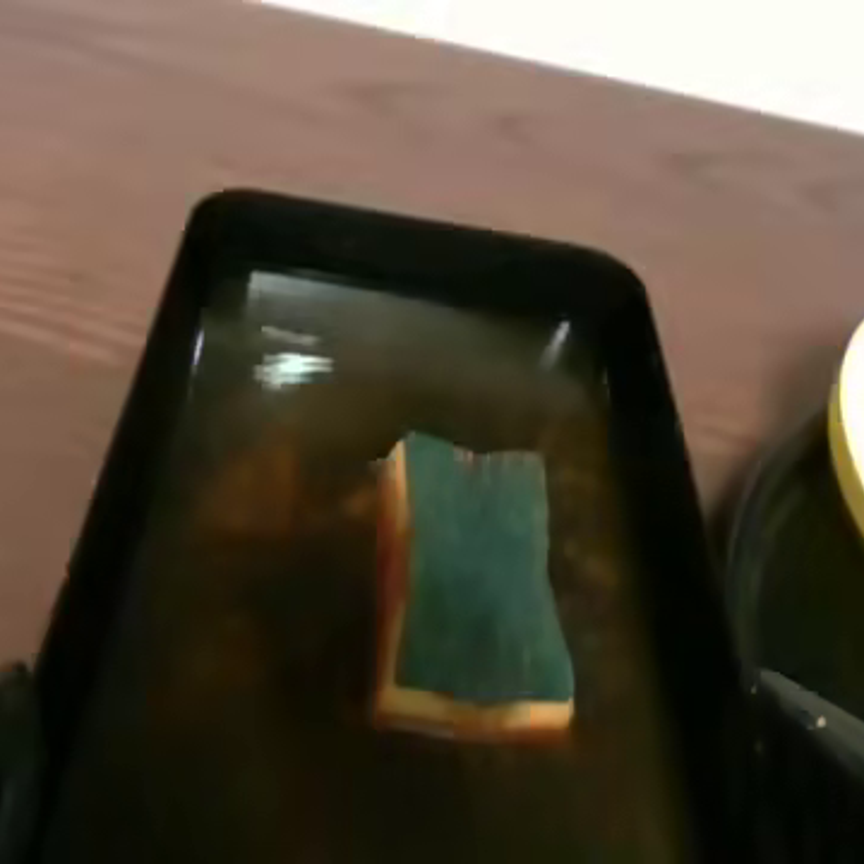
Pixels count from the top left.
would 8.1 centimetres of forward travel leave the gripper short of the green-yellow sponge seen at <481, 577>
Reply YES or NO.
YES
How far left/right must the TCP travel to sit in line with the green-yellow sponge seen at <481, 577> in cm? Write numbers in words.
Right by three centimetres
